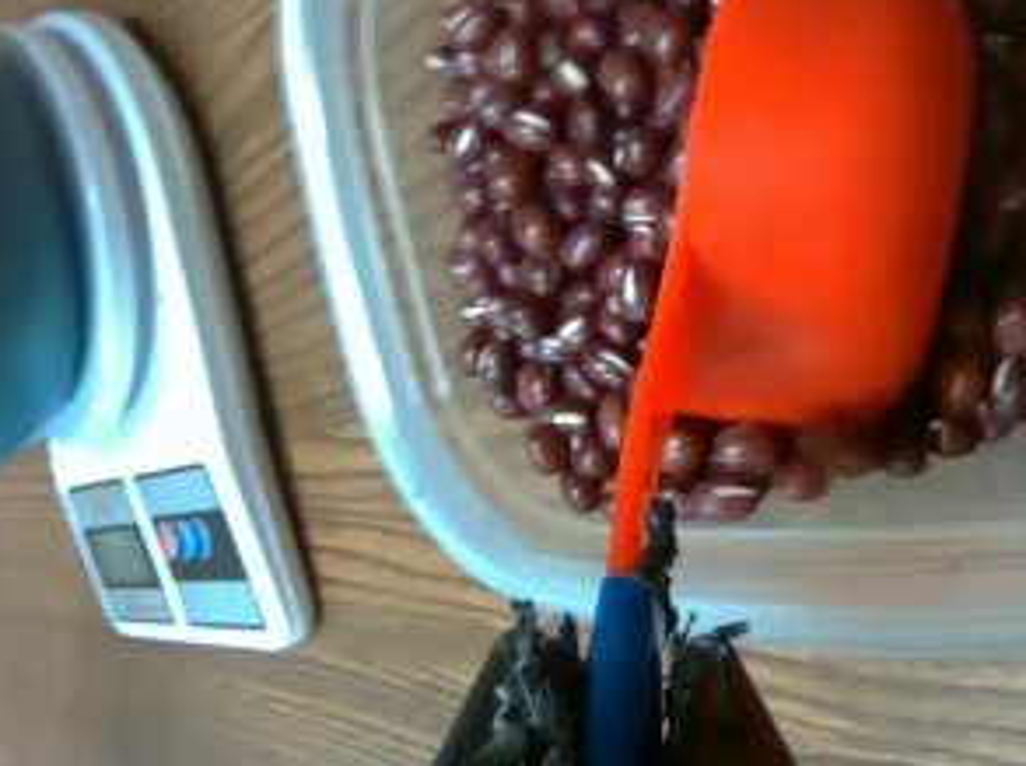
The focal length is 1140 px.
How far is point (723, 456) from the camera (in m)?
0.137
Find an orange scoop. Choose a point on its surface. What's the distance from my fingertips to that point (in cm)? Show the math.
Where the fingertips would meet: pixel (650, 695), depth ≈ 9.5 cm
Orange scoop: pixel (828, 138), depth ≈ 12.1 cm
Ahead = object depth - fingertip depth = 12.1 - 9.5 = 2.6 cm
Right of the fingertips ≈ 1.9 cm
Down from the fingertips ≈ -5.0 cm
Distance = √(ahead² + right² + down²) = √(2.6² + 1.9² + (-5.0)²) = 5.9 cm
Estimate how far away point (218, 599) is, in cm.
36.4
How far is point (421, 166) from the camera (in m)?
0.175
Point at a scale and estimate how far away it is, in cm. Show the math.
Location: (159, 459)
Edges: (50, 14), (209, 641)
Size in the image = √((209 - 50)² + (641 - 14)²) = 647 px
True size ≈ 21.3 cm
Depth = focal length · true size / size in the image = 1140 · 21.3 / 647 = 37.5 cm
